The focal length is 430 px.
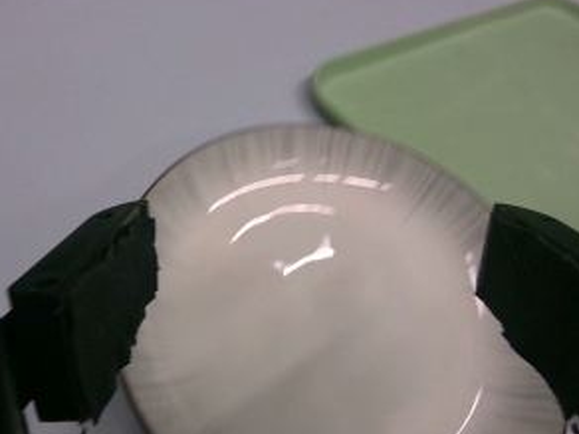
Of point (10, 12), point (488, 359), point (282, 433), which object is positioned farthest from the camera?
point (10, 12)

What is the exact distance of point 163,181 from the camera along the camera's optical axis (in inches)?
7.18

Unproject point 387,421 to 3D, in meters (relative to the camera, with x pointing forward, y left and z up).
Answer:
(0.174, -0.039, -0.082)

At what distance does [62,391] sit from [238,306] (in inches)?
4.92

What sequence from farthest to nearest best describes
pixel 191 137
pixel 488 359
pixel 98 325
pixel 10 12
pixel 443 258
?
pixel 10 12
pixel 191 137
pixel 443 258
pixel 488 359
pixel 98 325

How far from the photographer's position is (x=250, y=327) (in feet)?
0.61

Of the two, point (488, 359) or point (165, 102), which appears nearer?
point (488, 359)

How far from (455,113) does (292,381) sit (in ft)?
0.74

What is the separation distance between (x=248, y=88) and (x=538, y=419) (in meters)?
0.23

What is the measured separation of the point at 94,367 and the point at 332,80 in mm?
266

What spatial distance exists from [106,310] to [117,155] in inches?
6.72

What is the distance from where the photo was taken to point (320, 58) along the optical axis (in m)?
0.32

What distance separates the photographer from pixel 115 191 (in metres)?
0.21

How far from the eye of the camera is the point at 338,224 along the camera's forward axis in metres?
0.22

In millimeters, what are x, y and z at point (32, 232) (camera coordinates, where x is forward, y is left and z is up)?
(190, 116, -7)

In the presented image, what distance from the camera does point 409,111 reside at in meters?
0.30

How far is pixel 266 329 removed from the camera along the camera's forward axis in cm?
18.6

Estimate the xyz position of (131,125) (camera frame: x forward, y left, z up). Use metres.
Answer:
(0.241, 0.090, 0.052)

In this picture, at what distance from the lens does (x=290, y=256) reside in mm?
209

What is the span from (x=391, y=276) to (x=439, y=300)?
0.02 m

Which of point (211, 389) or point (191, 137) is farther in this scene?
point (191, 137)

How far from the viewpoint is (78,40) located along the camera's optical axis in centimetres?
27.6

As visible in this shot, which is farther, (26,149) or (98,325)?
(26,149)
